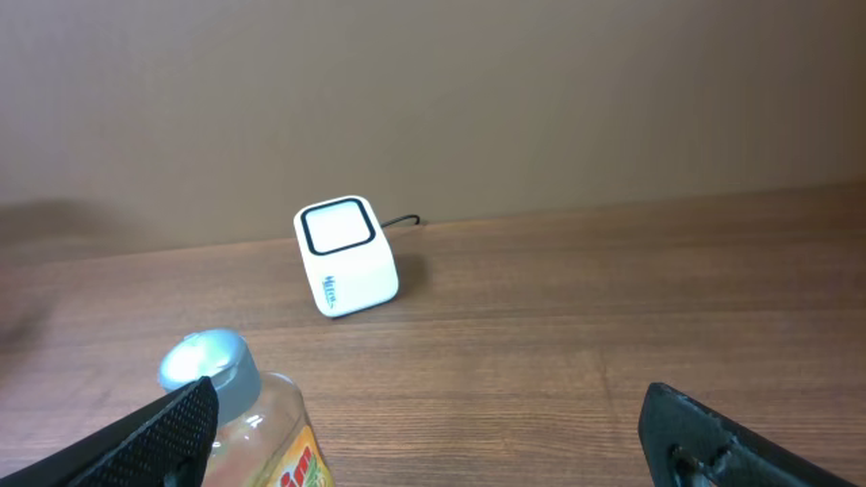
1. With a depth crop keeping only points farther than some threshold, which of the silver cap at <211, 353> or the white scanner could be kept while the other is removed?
the white scanner
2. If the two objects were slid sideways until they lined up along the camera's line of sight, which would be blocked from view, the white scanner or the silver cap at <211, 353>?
the white scanner
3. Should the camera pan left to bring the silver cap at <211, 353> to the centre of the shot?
yes
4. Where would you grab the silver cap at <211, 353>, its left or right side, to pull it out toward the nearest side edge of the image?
left
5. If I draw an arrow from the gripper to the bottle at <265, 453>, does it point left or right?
left
